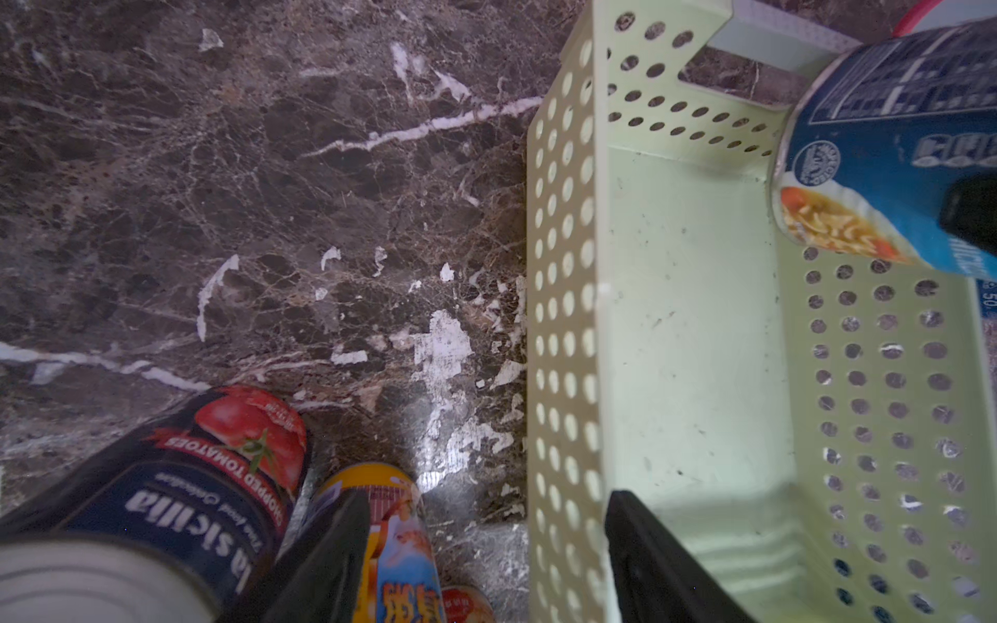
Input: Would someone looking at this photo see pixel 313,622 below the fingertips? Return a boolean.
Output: True
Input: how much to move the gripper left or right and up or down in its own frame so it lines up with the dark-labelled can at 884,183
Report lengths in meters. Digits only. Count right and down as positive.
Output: 0.147, -0.069
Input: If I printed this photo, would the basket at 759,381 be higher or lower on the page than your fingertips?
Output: Higher
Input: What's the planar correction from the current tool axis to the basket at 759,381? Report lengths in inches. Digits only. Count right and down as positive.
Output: 7.2, 2.2
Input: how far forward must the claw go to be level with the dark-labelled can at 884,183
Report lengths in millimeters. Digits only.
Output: 72
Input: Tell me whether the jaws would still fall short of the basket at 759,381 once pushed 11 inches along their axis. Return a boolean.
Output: False
